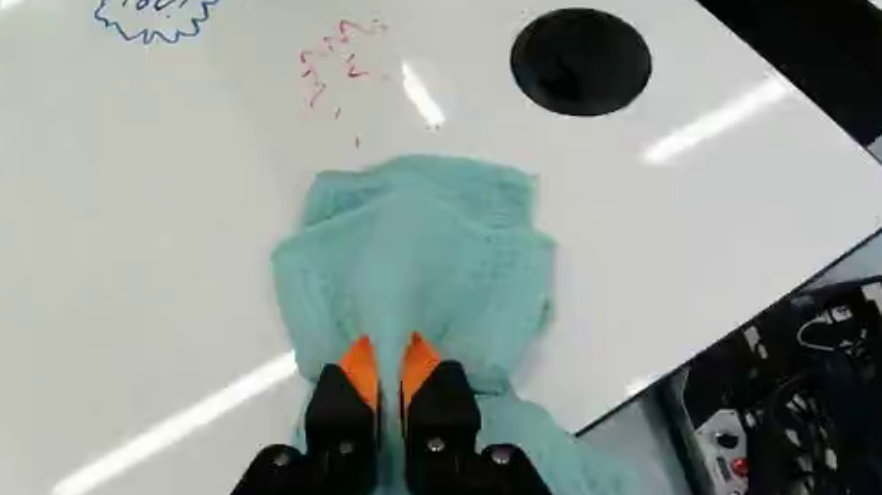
How wide must the gripper open to fit around the round black disc?
Options: 2.1 inches | 9.9 inches | 3.6 inches | 6.0 inches
=> 3.6 inches
Give me the direct distance from the round black disc to the blue spiky drawing.
Options: 13.0 inches | 3.4 inches | 1.7 inches | 6.6 inches
=> 13.0 inches
Which is nearer to us in this shot, the round black disc or the green towel?
Options: the green towel | the round black disc
=> the green towel
